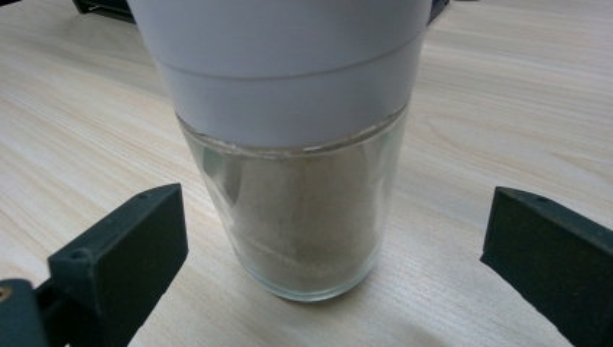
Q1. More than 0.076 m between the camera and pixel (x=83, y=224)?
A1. yep

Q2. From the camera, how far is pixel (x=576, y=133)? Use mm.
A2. 171 mm

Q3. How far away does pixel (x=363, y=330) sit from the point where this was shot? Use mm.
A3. 110 mm

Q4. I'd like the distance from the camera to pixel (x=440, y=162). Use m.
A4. 0.163 m

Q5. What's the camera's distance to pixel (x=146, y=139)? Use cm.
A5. 19.2 cm

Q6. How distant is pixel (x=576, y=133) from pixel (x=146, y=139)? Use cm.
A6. 24.7 cm

